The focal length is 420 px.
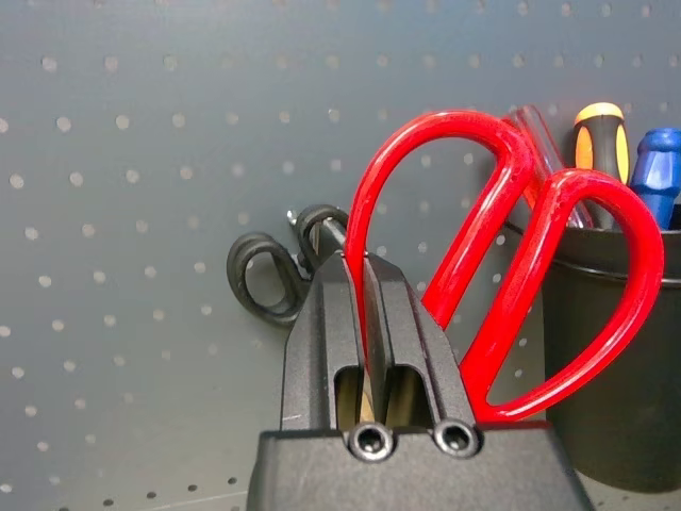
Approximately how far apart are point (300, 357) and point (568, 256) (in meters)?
0.151

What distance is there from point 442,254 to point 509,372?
0.098m

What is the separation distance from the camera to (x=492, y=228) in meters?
0.200

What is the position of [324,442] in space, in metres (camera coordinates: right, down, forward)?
(-0.003, 0.040, 0.091)

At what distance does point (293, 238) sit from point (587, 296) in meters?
0.152

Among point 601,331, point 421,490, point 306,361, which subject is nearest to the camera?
point 421,490

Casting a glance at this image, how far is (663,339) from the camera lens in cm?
18.1

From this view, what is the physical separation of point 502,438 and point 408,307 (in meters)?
0.062

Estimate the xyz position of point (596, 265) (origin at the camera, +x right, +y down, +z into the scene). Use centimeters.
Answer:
(12.3, 0.4, 19.6)

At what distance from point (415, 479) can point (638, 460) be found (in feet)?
0.619

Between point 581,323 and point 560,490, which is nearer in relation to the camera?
point 560,490

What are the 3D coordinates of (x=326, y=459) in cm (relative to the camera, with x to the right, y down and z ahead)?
(-0.3, 4.3, 8.8)

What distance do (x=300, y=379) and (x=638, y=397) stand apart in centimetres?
17.3

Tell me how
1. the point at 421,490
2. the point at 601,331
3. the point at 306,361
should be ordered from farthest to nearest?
the point at 601,331 > the point at 306,361 > the point at 421,490

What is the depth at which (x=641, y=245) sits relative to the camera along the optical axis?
18.8 centimetres

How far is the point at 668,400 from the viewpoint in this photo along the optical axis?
18.8 centimetres

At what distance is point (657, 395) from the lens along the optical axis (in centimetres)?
19.0

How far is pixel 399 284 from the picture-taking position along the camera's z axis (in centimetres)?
16.2

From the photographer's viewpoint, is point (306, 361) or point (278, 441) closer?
point (278, 441)

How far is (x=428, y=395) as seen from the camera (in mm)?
115

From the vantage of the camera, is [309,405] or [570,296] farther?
[570,296]

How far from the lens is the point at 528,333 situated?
0.859 feet

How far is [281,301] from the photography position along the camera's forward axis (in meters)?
0.225
